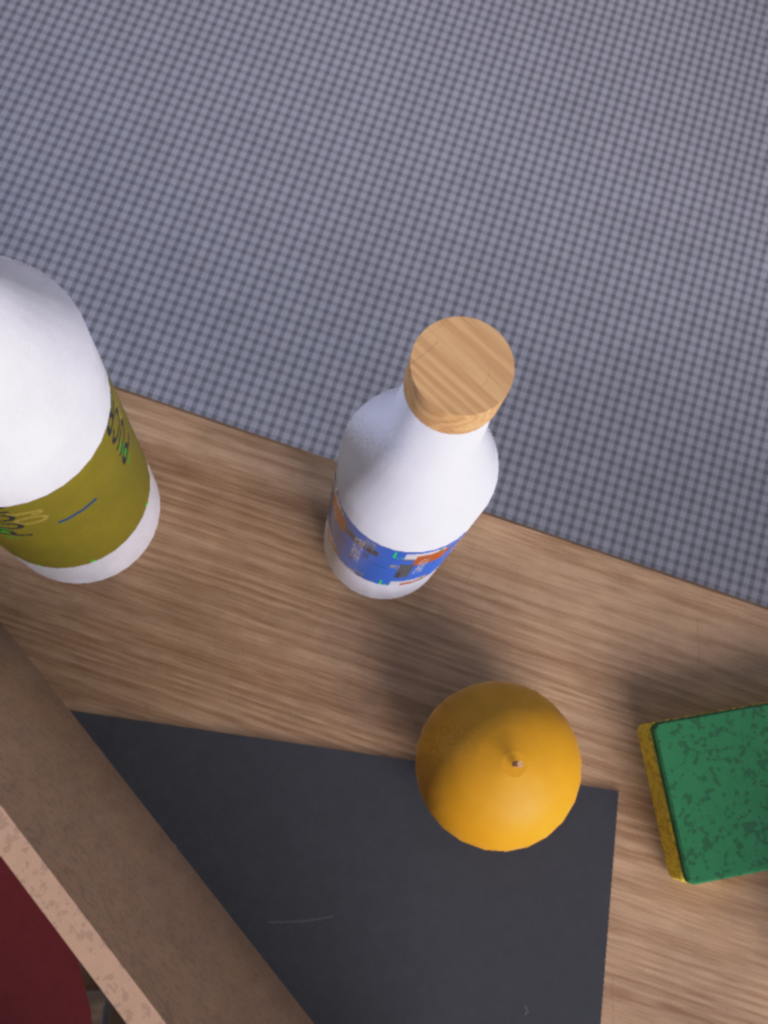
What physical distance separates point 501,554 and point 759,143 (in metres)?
1.07

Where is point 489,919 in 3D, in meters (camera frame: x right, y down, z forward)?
(0.049, 0.189, 0.467)

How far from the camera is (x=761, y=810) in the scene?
18.42 inches

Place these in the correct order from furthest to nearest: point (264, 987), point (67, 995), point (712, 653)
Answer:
point (712, 653), point (264, 987), point (67, 995)

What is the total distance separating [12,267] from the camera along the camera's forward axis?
301 mm

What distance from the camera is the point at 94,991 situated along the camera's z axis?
42.9 centimetres

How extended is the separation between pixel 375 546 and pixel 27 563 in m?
0.17

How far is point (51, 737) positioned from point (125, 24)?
1.17m

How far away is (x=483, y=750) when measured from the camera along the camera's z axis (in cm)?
42.0

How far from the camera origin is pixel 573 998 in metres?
0.46

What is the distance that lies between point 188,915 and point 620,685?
9.42 inches

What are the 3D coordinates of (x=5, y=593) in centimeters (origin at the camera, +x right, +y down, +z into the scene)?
(-18.2, 3.9, 48.3)

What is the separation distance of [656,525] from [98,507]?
912 mm

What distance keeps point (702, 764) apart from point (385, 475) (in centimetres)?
23.5

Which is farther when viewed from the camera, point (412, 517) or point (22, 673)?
point (22, 673)

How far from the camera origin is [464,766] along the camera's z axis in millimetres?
421

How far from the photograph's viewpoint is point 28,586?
48.5 cm

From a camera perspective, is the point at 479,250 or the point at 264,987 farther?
the point at 479,250

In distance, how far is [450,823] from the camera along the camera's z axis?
0.43 meters

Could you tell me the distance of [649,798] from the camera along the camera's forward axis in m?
0.49

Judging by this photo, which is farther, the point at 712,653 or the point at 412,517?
the point at 712,653

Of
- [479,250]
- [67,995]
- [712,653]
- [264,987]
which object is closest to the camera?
[67,995]

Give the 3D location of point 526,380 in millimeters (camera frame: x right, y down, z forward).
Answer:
(173, -160, 1222)
